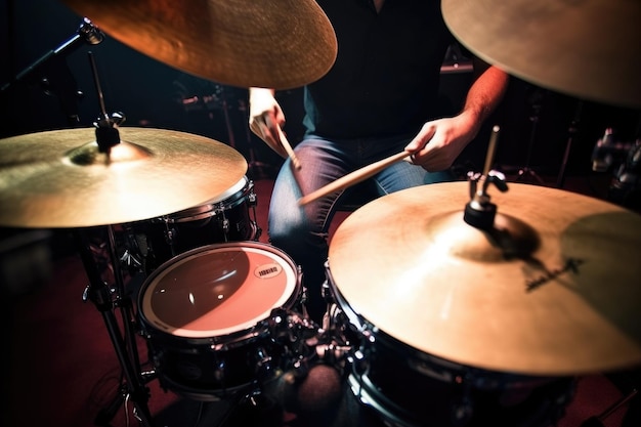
<question>Tell me which of the drumstick seen at (353, 177) and the spot at (467, 22) is more distant from the lens.</question>
<answer>drumstick seen at (353, 177)</answer>
<question>Tell me the distance between the camera and the spot at (468, 228). In cm, please. Roughly is fine. Number only.</question>
<answer>74</answer>
<question>depth from camera for the spot at (370, 281)
In cm, please. Roughly is fine. Number only.</question>
<answer>71</answer>
<question>Camera distance of the spot at (167, 50)? In cm, please. Roughly is fine. Number only.</question>
<answer>68</answer>
<question>What is the distance between the drumstick seen at (353, 177) and the spot at (468, 228), measured point to point? In cm, please. Roughly is fine. Number only.</question>
<answer>23</answer>
<question>Determine the distance from the spot at (467, 22) to the spot at (167, 50). In cm, please. Roughly is fine. Number only.</question>
<answer>47</answer>
